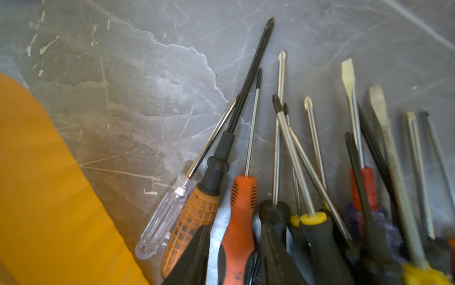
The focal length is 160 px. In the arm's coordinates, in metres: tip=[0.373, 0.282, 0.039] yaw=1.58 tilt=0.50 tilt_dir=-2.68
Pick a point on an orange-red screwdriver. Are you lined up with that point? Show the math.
Orange-red screwdriver: pixel (242, 209)
Going straight down, the gripper lands at: (234, 226)
Offset right in the image ≈ 0.006 m
Offset up in the image ≈ 0.009 m
Image right, in the arm's axes = (cos(yaw), sin(yaw)) = (cos(1.58), sin(1.58)) = (-0.009, 1.000)
Image up, in the arm's axes = (-sin(yaw), cos(yaw)) = (-1.000, -0.009)
Move = offset right * image right + offset up * image up = 0.006 * (-0.009, 1.000) + 0.009 * (-1.000, -0.009) = (-0.009, 0.006) m
New position = tip + move = (0.373, 0.282) + (-0.009, 0.006) = (0.364, 0.288) m
Distance to move = sqrt((-0.009)^2 + 0.006^2) = 0.011 m
Lined up (within 0.02 m)? 0.011 < 0.02, so yes
